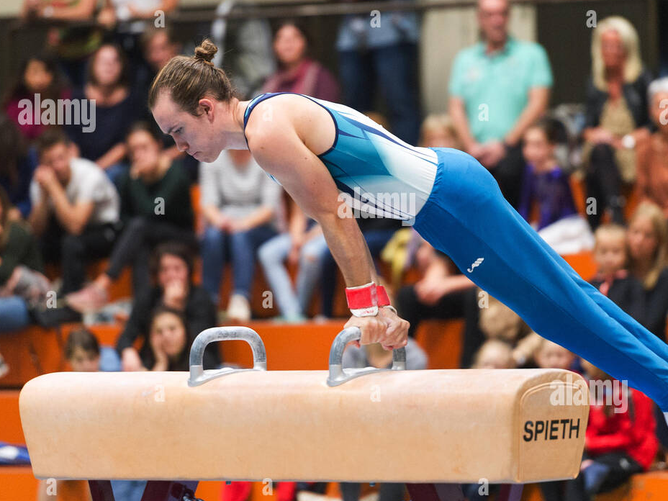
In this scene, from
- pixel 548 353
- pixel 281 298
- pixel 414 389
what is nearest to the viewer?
pixel 414 389

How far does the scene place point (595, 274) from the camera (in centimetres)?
1222

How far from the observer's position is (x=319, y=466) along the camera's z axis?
6.71 m

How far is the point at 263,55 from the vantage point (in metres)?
15.6

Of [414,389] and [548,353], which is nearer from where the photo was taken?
[414,389]

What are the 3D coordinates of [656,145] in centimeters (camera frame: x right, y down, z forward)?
(186, -61, 1318)

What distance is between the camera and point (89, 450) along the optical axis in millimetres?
7139

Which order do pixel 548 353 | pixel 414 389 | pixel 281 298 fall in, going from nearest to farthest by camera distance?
1. pixel 414 389
2. pixel 548 353
3. pixel 281 298

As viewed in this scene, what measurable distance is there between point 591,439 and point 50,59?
244 inches

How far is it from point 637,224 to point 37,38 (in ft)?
19.4

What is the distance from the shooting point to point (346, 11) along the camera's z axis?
585 inches

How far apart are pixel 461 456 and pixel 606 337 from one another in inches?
33.8

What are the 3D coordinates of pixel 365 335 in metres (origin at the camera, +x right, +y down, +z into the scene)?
(0.09, 0.25, 6.67)

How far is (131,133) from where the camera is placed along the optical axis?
14.4 meters

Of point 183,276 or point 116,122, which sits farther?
point 116,122

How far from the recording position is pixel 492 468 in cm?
632

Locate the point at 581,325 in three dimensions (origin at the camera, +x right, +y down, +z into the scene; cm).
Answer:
(76, 23, 702)

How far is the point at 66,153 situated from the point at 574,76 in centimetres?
371

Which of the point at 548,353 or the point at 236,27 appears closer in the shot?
the point at 548,353

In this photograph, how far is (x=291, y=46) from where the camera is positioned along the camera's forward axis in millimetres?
14791

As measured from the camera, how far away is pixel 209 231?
1412cm

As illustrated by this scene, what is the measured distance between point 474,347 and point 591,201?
1.74 m

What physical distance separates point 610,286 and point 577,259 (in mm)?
1630
